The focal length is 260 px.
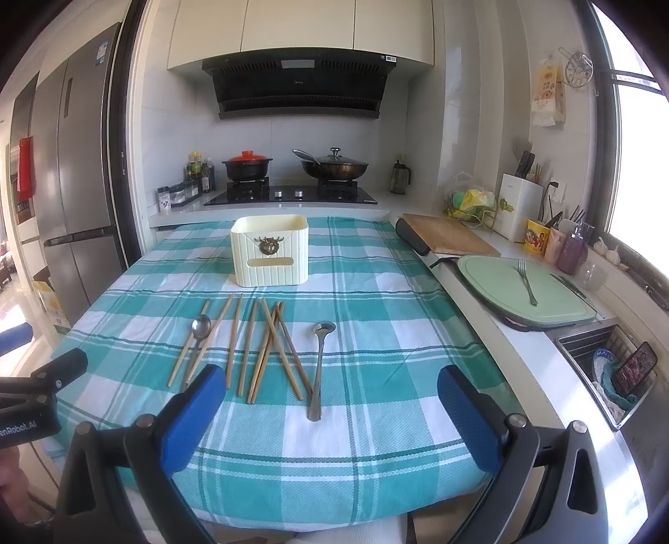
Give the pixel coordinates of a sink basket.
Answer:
(606, 368)

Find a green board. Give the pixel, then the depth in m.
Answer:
[522, 293], 0.423 m

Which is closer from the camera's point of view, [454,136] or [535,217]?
[535,217]

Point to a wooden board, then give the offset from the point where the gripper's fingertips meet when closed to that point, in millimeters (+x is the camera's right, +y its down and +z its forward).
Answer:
(450,238), offset (332, -179, 525)

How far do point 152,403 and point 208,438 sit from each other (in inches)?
4.18

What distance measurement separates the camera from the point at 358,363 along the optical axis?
371mm

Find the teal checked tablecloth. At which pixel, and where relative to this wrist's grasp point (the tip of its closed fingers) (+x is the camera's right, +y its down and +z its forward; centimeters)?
[376, 317], offset (8.4, 1.5, 34.1)

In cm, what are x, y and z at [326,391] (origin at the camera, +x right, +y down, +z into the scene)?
(-0.5, 13.5, 32.6)

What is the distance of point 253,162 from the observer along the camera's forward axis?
40.77 inches

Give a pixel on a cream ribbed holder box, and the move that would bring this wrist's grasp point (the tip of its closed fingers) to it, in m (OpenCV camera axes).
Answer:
[271, 248], offset (-0.120, -0.118, 0.373)

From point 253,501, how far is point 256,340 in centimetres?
25.6

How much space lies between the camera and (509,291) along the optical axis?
1.400 feet

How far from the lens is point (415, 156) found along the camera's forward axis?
3.827 ft

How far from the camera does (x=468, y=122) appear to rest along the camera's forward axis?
0.830 m

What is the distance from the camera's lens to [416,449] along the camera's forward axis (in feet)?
0.806

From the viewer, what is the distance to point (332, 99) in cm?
107.9

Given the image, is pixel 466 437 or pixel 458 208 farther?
pixel 458 208

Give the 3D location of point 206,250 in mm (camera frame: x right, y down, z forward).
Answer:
(-375, -120, 707)

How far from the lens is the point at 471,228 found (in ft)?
2.793

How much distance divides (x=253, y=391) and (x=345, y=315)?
0.732 ft

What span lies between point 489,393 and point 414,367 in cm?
13.1

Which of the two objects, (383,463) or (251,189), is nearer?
(383,463)
